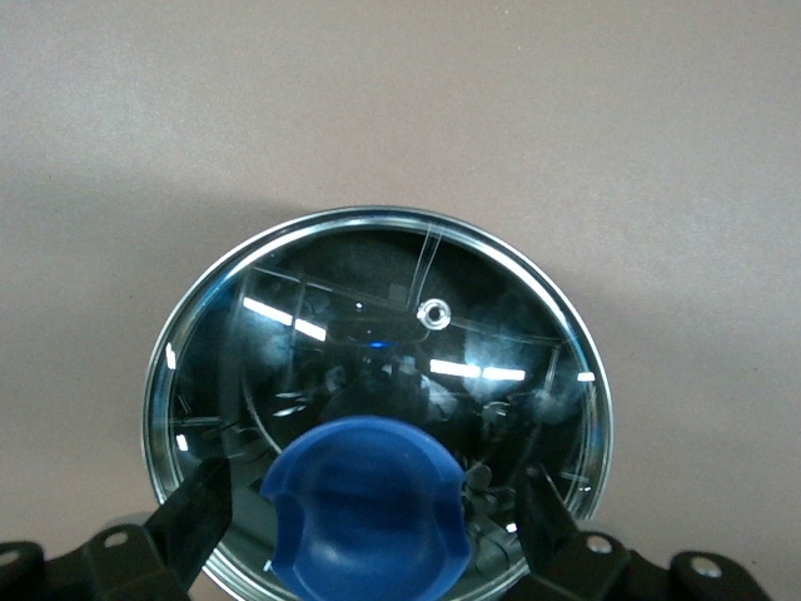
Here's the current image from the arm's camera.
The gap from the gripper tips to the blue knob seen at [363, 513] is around 1.1 inches.
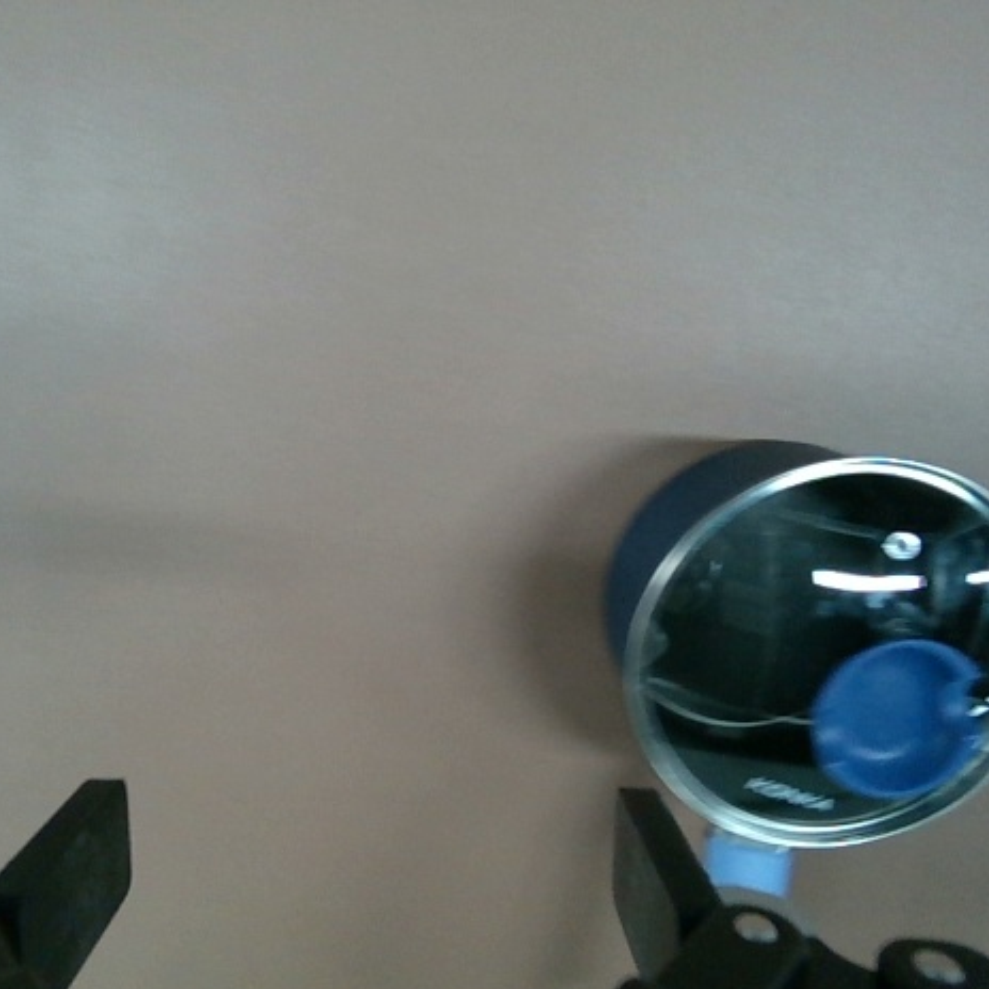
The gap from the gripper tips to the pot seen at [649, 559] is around 8.4 inches.
